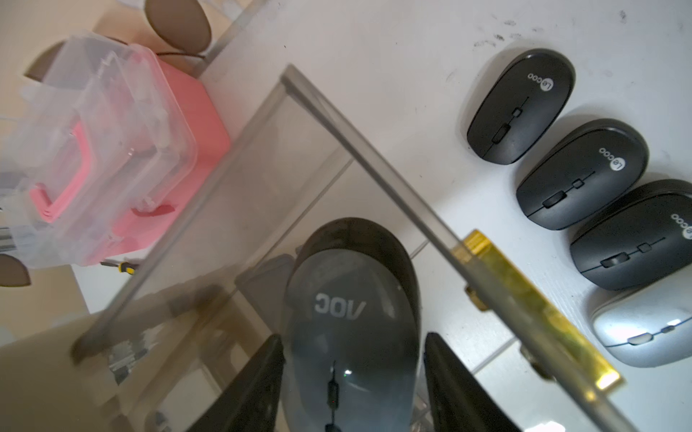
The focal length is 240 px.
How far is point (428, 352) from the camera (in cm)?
8.9
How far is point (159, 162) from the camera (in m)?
0.254
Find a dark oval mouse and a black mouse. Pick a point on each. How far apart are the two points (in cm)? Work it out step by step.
Dark oval mouse: pixel (630, 246), depth ≈ 19.1 cm
Black mouse: pixel (524, 101), depth ≈ 20.4 cm
Gap across the image ≈ 13.5 cm
Depth gap = 20.4 - 19.1 = 1.3 cm
Distance = √(gap across the image² + depth gap²) = √(13.5² + 1.3²) = 13.6 cm
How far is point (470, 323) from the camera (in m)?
0.253
